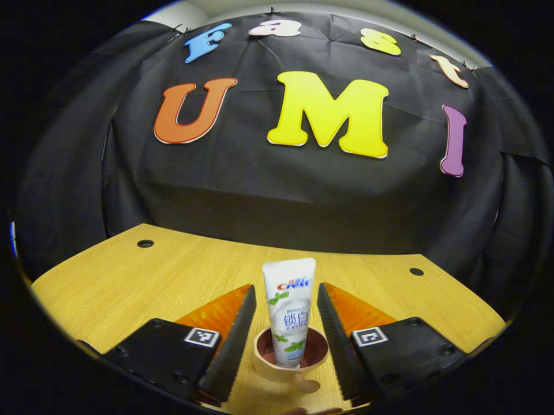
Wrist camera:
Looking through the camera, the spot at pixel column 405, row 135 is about 45.6 cm away.
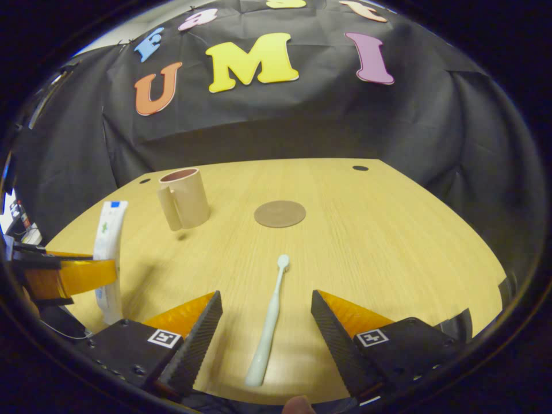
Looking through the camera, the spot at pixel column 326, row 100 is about 52.7 cm away.
